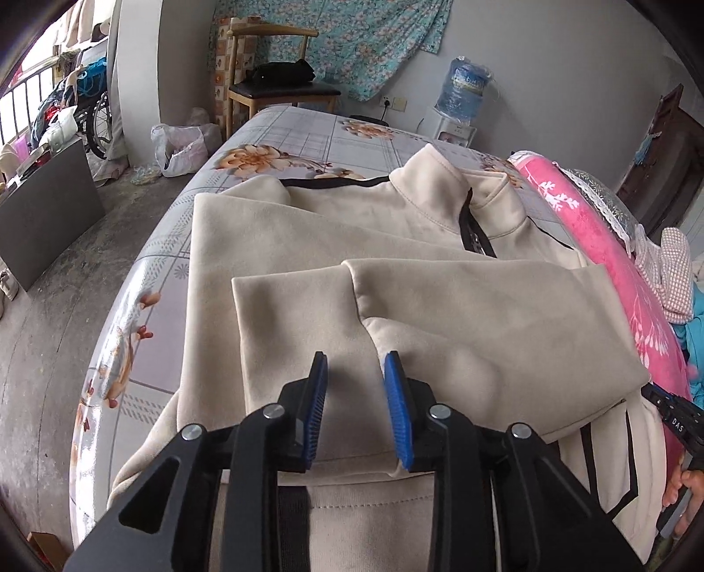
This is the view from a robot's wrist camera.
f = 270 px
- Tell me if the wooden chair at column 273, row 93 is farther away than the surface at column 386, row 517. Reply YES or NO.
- YES.
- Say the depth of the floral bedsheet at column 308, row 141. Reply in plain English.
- Approximately 33.7 centimetres.
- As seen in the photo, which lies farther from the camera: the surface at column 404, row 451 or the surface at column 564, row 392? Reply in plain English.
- The surface at column 564, row 392 is further.
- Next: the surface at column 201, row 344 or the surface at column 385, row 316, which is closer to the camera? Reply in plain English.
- The closer one is the surface at column 201, row 344.
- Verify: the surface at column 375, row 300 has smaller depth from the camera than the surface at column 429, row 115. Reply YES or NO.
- YES.
